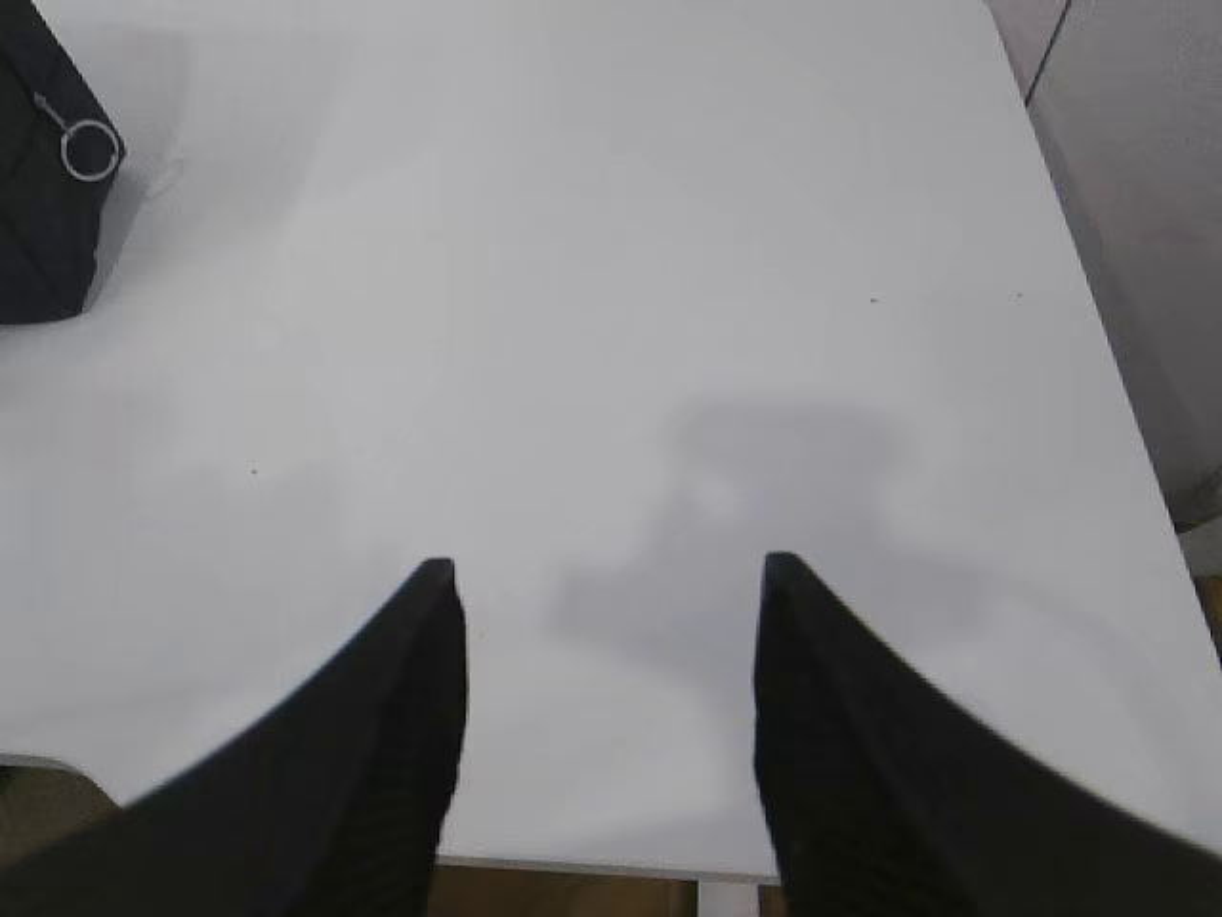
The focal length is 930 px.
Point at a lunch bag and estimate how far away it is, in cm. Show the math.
Location: (39, 190)
Endpoints: (63, 48), (63, 319)
Apparent span = 319 - 48 = 271 px
Real span ≈ 12.8 cm
Depth = focal length * real span / apparent span = 930 * 12.8 / 271 = 43.9 cm
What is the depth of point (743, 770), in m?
0.343
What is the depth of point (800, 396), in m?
0.444
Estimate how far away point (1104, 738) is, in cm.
35.2
